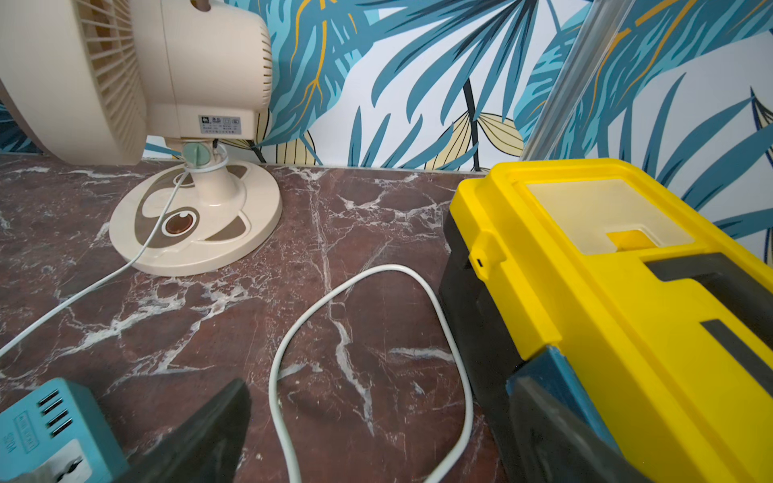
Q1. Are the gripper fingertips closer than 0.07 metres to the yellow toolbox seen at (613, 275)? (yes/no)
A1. No.

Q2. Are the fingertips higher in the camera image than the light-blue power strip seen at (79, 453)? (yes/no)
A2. Yes.

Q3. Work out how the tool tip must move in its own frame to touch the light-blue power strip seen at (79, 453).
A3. Left: 0.225 metres / down: 0.137 metres / forward: 0.049 metres.

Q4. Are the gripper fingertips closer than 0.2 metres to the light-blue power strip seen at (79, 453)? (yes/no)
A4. No.

